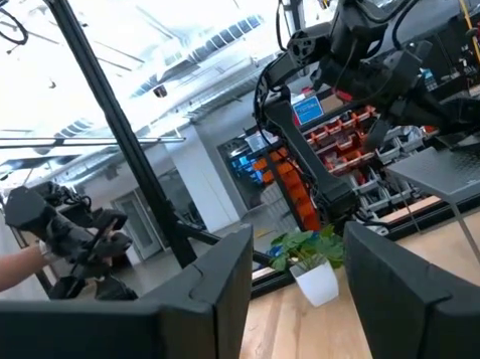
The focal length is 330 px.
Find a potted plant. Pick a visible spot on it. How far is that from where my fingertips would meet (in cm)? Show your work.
Where the fingertips would meet: at (295, 235), depth ≈ 10.9 cm
Potted plant: at (310, 248), depth ≈ 57.7 cm
Forward = object depth − fingertip depth = 57.7 − 10.9 = 46.8 cm
Right of the fingertips ≈ 7.1 cm
Down from the fingertips ≈ 10.3 cm
Straight-line distance = √(forward² + right² + down²) = √(46.8² + 7.1² + 10.3²) = 48.4 cm
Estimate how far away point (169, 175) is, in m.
5.41
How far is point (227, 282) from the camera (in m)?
0.07
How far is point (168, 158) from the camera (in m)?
5.42
